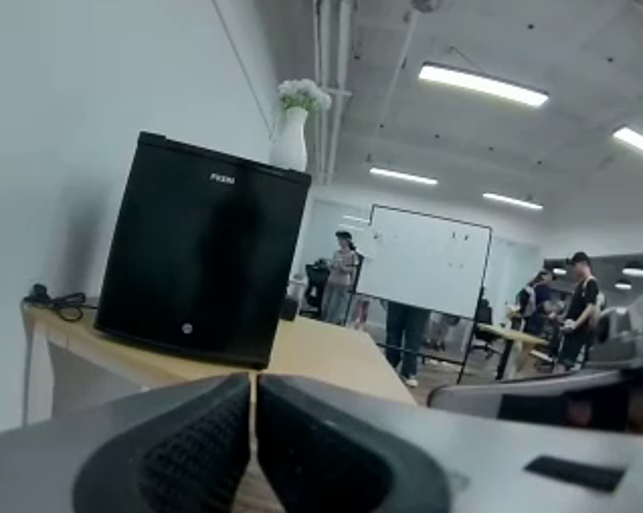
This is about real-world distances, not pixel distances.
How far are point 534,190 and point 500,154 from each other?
91.0 cm

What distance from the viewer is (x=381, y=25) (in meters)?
2.90

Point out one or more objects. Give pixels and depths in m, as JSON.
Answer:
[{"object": "fridge", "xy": [203, 277], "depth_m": 0.640}]

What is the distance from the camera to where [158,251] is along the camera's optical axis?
23.52 inches

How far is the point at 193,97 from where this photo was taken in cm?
120.2

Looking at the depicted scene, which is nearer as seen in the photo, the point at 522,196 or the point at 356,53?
the point at 356,53

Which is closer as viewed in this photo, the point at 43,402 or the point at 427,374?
the point at 43,402

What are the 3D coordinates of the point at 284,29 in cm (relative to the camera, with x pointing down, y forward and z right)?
(-217.0, 245.4, -26.9)

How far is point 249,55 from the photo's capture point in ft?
5.80

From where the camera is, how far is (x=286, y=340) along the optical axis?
1101 millimetres

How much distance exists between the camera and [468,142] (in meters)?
5.19

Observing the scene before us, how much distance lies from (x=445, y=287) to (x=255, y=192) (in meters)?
2.79

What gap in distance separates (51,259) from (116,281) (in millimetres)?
301

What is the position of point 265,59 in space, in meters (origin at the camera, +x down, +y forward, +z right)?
(-1.606, 2.158, -0.396)

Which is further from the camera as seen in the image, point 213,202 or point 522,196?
point 522,196

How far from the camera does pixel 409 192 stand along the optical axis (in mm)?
5253

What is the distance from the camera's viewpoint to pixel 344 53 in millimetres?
2301

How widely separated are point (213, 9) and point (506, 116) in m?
4.65
